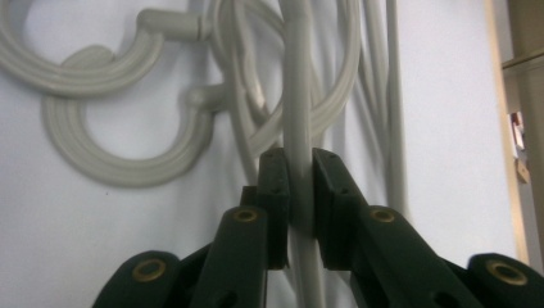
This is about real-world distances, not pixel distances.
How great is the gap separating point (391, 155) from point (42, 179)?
21.3cm

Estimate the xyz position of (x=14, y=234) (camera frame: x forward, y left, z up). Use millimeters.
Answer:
(97, 89, -28)

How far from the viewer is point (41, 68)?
4.16 inches

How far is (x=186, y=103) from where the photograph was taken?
135mm

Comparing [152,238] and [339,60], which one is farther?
[339,60]

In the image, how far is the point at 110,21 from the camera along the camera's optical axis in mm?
123

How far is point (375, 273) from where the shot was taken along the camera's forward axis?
0.061 meters

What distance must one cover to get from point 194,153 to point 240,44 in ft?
0.202

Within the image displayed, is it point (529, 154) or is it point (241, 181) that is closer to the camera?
point (241, 181)

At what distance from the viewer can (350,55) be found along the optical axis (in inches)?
7.81

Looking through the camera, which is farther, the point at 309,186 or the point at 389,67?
the point at 389,67

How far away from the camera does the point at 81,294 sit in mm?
104

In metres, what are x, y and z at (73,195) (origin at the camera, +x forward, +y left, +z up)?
(0.107, 0.076, -0.016)

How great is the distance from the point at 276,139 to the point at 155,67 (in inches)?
2.63

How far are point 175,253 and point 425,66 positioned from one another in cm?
27.3

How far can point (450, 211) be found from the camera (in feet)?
0.836

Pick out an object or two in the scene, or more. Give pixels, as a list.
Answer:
- grey hanger [298,96]

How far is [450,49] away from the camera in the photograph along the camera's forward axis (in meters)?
0.302
